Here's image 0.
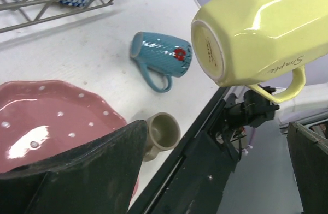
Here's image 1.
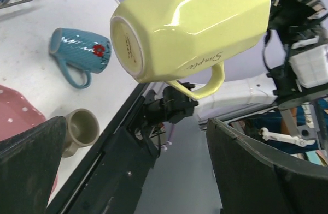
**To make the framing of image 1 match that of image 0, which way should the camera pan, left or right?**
left

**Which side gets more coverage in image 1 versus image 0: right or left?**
right

